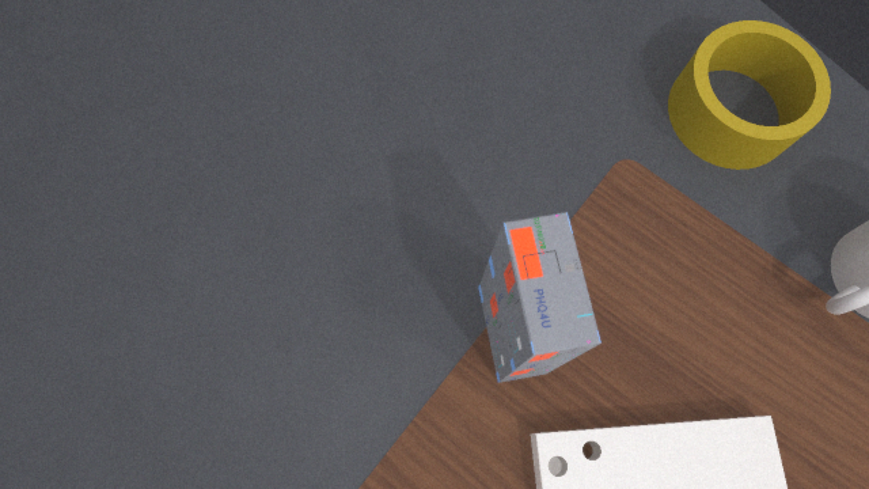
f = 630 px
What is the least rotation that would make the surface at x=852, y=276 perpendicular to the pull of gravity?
Approximately 87°.
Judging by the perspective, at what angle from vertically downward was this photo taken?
Approximately 18°.
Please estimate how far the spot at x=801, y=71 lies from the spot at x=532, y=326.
Approximately 12.5 inches.
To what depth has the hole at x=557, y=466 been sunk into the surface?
Approximately 0.7 inches.
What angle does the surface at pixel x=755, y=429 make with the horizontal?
Approximately 0°.
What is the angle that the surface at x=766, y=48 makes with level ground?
Approximately 90°.
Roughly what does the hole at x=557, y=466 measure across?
Approximately 0.5 inches.
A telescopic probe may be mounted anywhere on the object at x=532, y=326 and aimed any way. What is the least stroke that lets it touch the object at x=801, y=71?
Approximately 6.5 inches.
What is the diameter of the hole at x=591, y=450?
Approximately 0.5 inches.
